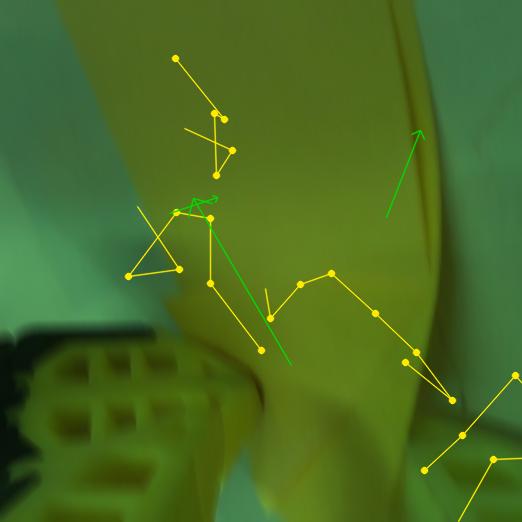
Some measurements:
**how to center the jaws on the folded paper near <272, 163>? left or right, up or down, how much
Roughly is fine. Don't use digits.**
left one centimetre and up five centimetres

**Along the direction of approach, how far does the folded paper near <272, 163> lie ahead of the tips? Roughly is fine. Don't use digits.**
three centimetres

